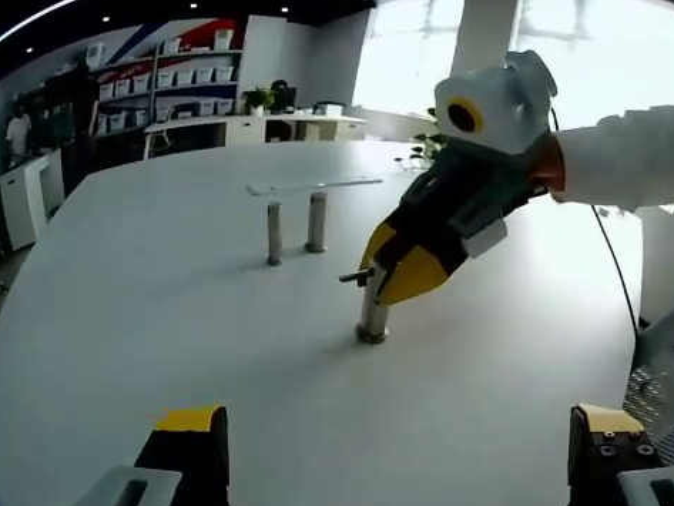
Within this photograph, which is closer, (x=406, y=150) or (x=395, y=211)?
(x=395, y=211)

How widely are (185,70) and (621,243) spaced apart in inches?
225.32

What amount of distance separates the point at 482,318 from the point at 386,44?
4.39 m

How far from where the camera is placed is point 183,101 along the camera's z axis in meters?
4.21

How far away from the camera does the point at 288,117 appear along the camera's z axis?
3164 mm

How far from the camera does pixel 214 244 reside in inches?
13.57

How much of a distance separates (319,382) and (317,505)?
8.4 centimetres

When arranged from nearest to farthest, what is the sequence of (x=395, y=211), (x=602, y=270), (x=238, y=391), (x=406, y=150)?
(x=238, y=391)
(x=395, y=211)
(x=602, y=270)
(x=406, y=150)

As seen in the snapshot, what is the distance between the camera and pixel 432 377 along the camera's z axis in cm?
19.3

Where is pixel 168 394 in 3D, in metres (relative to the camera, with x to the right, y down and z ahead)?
(-0.117, 0.088, 0.163)

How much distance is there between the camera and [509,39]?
1.93 meters

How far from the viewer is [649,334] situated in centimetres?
20.9

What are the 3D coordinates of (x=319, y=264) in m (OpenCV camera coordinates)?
(-0.018, 0.012, 0.322)

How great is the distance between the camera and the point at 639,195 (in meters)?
0.15

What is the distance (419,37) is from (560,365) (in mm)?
4007

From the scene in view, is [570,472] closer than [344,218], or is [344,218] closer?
[570,472]

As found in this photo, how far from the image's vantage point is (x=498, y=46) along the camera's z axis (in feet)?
6.74

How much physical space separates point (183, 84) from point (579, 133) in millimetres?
5565

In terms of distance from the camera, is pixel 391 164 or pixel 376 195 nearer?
pixel 376 195

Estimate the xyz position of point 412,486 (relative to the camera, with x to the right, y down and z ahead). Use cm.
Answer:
(3.4, 12.3, 12.1)

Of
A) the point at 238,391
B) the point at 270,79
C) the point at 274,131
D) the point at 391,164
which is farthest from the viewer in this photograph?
the point at 270,79

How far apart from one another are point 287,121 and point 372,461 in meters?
4.37

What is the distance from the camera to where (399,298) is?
19.3cm
